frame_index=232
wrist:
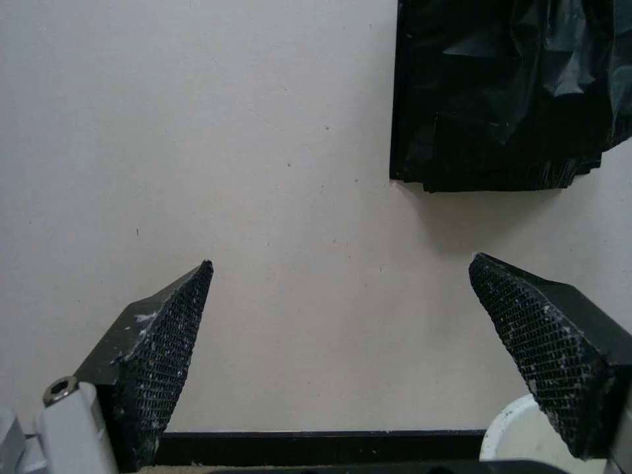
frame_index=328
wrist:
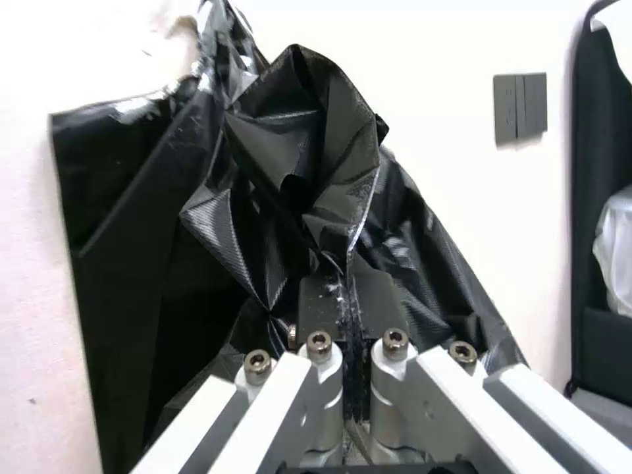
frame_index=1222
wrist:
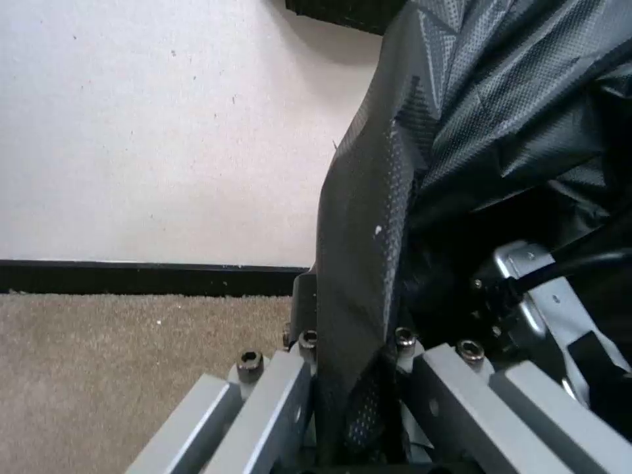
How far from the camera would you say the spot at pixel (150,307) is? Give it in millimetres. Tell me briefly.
566 millimetres from the camera.

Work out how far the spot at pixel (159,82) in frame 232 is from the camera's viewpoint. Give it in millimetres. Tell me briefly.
About 495 millimetres.

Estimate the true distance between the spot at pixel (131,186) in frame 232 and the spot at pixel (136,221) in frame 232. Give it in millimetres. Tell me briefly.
Close to 44 millimetres.

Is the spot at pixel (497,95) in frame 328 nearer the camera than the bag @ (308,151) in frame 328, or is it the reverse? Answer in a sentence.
The bag @ (308,151) in frame 328 sits closer.

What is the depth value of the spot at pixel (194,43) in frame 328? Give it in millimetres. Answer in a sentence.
It's about 299 millimetres away.

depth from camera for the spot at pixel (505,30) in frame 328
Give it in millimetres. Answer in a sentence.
That's 531 millimetres.

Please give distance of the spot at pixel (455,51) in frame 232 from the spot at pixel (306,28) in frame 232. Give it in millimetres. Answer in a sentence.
It comes to 213 millimetres.

